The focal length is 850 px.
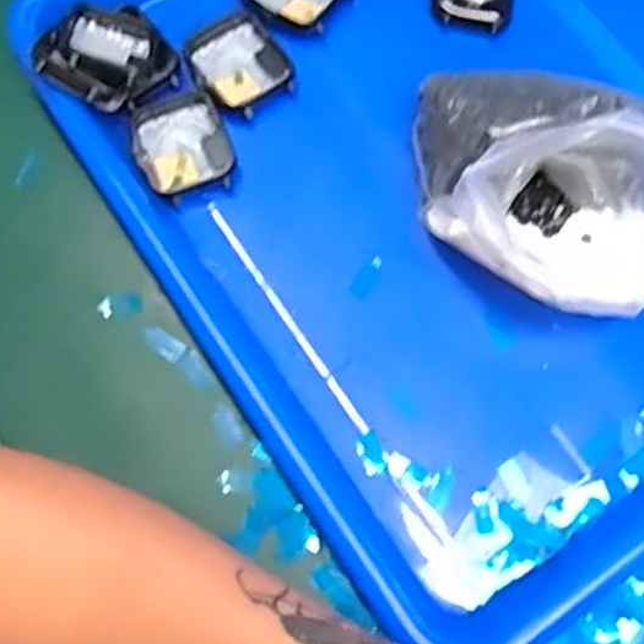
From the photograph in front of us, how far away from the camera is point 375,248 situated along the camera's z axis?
0.353m

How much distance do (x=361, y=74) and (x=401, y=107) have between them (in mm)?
25

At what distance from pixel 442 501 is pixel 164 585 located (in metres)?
0.115

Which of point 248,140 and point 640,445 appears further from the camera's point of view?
point 248,140

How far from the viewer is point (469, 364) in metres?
0.338

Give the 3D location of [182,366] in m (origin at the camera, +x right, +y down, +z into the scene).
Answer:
(-0.055, 0.017, 0.344)

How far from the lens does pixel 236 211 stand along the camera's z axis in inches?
14.15

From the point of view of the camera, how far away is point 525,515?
31.8 centimetres

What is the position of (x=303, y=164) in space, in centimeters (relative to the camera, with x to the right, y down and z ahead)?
(-0.8, -6.8, 36.6)

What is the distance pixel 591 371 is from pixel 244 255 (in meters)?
0.149

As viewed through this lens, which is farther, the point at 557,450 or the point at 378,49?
the point at 378,49

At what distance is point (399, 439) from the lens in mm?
329

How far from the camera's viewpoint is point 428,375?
0.337 metres

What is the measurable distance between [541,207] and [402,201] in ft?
0.190

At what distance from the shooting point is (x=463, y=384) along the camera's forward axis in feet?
1.101

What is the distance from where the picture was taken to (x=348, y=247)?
352mm

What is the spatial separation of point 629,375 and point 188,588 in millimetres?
190

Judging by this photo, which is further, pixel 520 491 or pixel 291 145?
pixel 291 145

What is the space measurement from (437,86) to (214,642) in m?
0.228

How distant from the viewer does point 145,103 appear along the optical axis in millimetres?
365

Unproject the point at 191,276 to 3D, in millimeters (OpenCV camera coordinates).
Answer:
(-52, -19, 350)
